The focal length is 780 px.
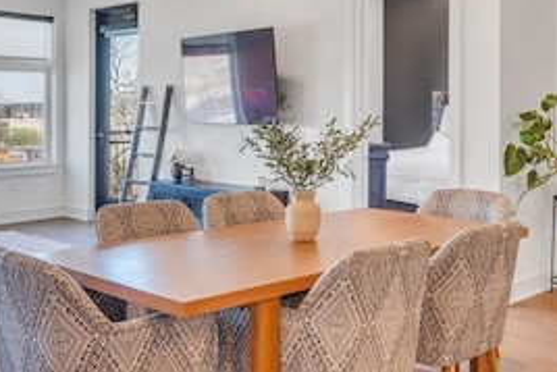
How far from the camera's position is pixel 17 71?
328 inches

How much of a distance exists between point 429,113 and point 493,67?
4.14 metres

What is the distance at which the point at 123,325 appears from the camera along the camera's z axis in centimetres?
232

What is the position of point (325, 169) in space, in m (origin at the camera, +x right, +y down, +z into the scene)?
(0.19, -0.07, 3.17)

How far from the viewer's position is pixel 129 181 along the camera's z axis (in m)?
7.51

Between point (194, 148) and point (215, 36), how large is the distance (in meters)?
1.09

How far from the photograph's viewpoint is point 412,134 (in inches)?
357

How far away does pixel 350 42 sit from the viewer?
18.6 feet

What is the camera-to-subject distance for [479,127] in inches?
200

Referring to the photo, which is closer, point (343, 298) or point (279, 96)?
point (343, 298)

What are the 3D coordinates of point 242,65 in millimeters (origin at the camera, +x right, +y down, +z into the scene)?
(-301, -996, 6396)

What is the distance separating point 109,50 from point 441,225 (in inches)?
222

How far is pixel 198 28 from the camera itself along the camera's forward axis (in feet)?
22.8

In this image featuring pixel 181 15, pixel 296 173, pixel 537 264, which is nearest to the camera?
pixel 296 173

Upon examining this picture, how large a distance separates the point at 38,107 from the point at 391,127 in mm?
3964

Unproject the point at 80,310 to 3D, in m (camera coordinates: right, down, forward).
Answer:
(-0.56, 0.35, 2.21)

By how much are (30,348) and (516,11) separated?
3.91m

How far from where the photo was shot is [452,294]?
2891 millimetres

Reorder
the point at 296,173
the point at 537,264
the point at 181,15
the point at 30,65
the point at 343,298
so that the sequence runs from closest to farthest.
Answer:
the point at 343,298 → the point at 296,173 → the point at 537,264 → the point at 181,15 → the point at 30,65

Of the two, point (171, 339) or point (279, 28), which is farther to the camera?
point (279, 28)

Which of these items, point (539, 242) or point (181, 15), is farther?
point (181, 15)

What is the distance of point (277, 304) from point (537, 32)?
3.58 m

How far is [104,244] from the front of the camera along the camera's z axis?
308 centimetres
